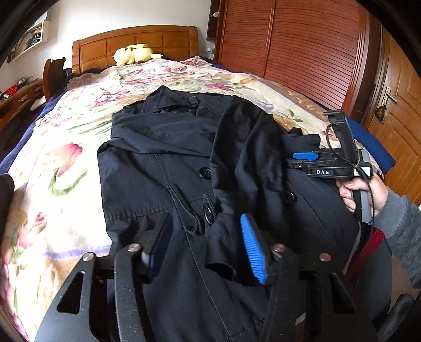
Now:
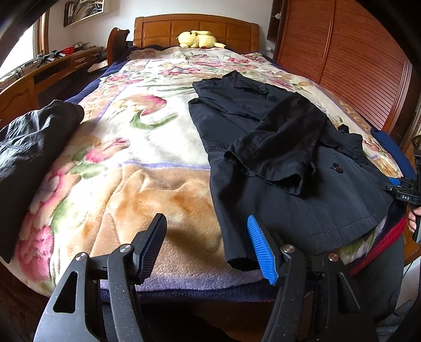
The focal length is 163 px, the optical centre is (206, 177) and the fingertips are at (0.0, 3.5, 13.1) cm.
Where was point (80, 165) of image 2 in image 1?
[16, 251]
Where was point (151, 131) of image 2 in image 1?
[64, 199]
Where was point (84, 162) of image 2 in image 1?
[18, 248]
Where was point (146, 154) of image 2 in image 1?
[59, 236]
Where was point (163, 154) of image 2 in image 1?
[72, 234]
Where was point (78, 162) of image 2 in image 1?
[15, 248]
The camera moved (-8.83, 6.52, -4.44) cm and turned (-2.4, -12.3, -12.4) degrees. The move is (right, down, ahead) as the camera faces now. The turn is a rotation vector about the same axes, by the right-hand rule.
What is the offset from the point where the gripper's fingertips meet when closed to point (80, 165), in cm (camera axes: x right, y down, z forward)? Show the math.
Match in image 1: (16, 251)
Lens distortion: too large to triangulate
Depth by eye ≈ 19.4 cm
Right of the camera ≈ -19.3 cm
Down from the camera ≈ -1.8 cm
Offset = (right, down, depth) − fingertips = (-19.3, -1.8, 19.4) − (0.0, 3.5, 13.1) = (-19.3, -5.3, 6.3) cm
Is that point where the fingertips would close? no
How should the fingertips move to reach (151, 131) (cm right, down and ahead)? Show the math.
Match in image 1: (64, 199)
Lens distortion: too large to triangulate
Depth by eye ≈ 27.1 cm
Right of the camera ≈ -9.8 cm
Down from the camera ≈ -8.1 cm
Offset = (right, down, depth) − fingertips = (-9.8, -8.1, 27.1) − (0.0, 3.5, 13.1) = (-9.8, -11.6, 14.0) cm
Is that point where the fingertips would close? no
